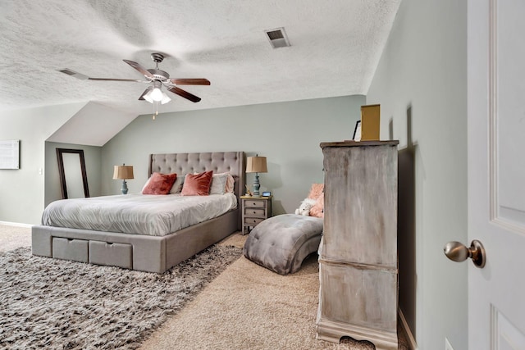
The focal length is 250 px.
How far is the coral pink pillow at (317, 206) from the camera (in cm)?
334.3
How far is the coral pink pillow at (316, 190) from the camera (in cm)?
371.7
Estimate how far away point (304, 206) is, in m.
3.514
